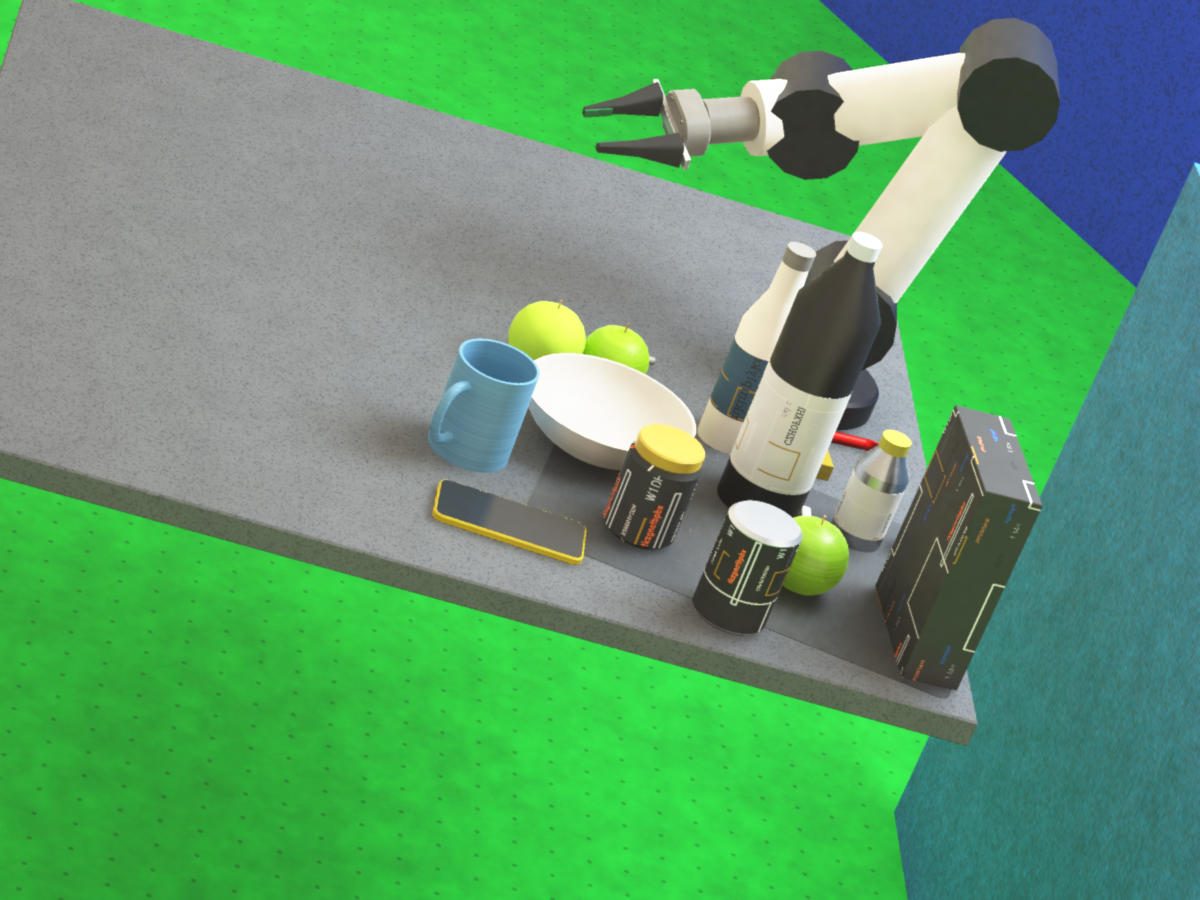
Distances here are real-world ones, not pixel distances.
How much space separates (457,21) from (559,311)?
2.908 meters

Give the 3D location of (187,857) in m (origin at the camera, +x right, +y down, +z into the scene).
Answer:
(-0.475, 0.469, 4.119)

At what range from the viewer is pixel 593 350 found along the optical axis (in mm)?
3691

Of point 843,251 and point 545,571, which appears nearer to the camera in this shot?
point 545,571

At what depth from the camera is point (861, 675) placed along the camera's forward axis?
3.401 m

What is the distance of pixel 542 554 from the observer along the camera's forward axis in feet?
11.123

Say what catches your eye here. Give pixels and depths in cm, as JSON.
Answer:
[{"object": "box", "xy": [957, 547], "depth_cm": 335.6}, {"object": "mug", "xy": [483, 405], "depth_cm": 345.1}]

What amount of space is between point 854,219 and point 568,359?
2.749 metres

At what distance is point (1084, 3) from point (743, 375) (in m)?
3.133

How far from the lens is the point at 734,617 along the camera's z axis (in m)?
3.370

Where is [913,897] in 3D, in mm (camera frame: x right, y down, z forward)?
(396, 565, 4521)

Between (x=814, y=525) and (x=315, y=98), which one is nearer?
(x=814, y=525)

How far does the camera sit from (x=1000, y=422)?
3456 mm

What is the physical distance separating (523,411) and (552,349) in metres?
0.195

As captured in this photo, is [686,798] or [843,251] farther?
[686,798]

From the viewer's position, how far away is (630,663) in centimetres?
480.7

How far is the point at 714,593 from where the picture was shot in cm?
336.9

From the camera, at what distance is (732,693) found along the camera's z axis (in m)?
4.828
